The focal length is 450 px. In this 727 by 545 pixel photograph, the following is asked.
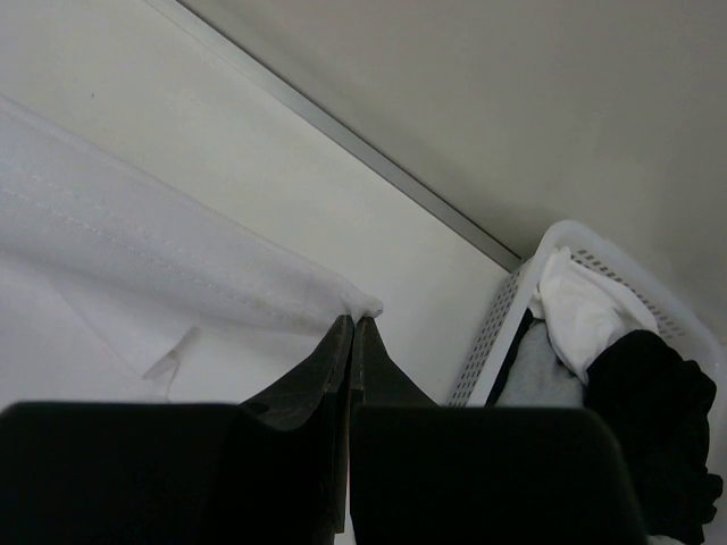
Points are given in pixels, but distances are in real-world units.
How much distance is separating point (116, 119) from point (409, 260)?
0.980ft

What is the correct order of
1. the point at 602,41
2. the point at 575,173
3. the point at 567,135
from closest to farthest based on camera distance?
1. the point at 602,41
2. the point at 567,135
3. the point at 575,173

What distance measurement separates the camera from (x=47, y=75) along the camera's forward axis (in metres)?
0.37

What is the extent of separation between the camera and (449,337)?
47.1cm

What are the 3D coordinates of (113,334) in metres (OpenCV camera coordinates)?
(-0.208, 0.052, 0.354)

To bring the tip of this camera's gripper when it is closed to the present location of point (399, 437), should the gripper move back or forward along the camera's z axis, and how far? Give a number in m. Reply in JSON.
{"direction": "back", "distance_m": 0.117}

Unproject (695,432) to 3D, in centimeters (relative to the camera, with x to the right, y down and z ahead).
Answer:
(27.7, 14.0, 37.9)

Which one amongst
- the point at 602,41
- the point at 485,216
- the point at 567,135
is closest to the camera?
the point at 602,41

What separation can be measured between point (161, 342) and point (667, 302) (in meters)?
0.48

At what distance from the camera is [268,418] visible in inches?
2.67

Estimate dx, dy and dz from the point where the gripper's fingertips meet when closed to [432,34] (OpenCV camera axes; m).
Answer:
(0.048, -0.189, 0.171)

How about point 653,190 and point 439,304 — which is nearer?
point 653,190

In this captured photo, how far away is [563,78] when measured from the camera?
299 millimetres

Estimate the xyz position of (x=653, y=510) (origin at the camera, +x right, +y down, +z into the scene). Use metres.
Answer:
(0.235, 0.202, 0.369)

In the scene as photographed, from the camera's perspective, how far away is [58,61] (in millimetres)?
371

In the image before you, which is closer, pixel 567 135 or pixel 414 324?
pixel 567 135

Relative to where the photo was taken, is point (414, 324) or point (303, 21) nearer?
point (303, 21)

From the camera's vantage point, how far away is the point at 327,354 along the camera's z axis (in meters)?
0.11

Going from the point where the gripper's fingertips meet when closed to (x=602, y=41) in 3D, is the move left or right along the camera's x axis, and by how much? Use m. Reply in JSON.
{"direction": "right", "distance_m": 0.143}

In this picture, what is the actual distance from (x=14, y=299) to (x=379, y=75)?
0.34 m

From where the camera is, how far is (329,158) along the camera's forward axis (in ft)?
1.48

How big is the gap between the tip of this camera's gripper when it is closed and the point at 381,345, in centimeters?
3.5

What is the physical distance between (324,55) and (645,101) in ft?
0.86

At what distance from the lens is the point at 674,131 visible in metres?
0.29

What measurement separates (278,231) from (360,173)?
0.11 m

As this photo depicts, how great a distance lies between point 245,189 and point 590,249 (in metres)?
0.34

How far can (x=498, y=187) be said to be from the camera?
1.458 feet
